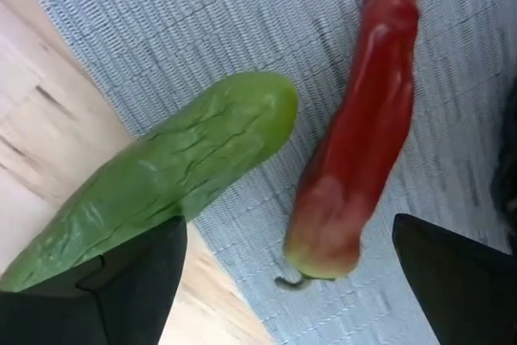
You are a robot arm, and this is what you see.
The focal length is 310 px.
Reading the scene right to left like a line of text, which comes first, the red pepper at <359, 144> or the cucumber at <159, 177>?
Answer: the red pepper
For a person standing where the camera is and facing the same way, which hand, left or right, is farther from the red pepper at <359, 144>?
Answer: left
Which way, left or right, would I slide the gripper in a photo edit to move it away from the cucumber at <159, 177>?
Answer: right
